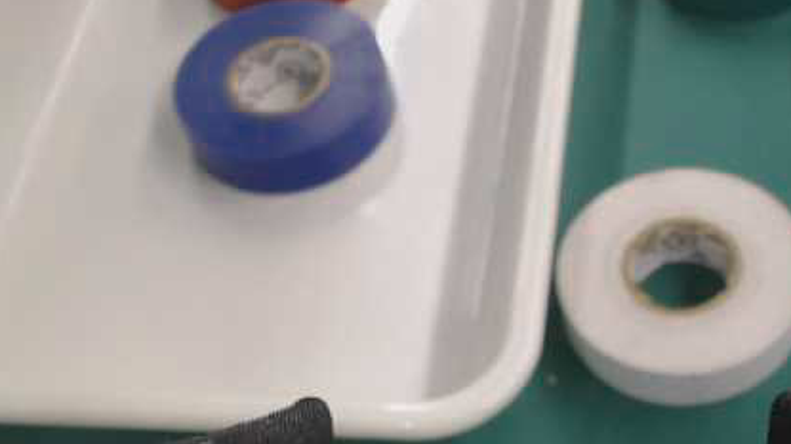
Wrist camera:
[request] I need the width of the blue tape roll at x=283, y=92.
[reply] About 7.1 cm
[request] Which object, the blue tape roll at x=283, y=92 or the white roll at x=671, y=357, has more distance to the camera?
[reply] The blue tape roll
